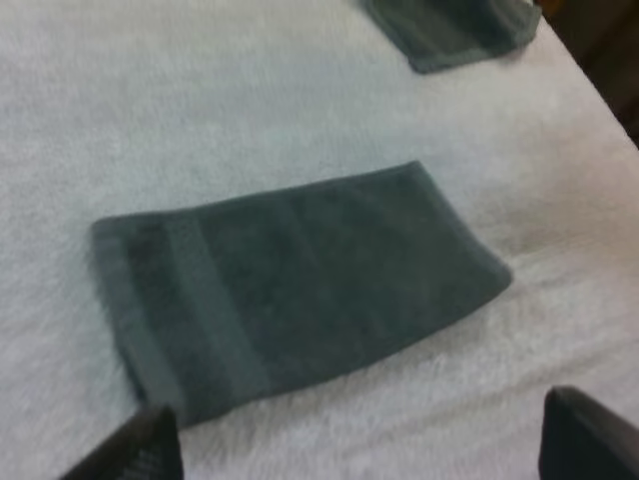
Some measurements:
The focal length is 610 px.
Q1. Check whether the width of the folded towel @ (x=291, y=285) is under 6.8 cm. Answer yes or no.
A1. no

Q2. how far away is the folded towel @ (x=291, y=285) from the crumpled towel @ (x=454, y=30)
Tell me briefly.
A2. Around 31.5 cm.

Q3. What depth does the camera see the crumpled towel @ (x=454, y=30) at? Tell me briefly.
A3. Maybe 57.9 cm.

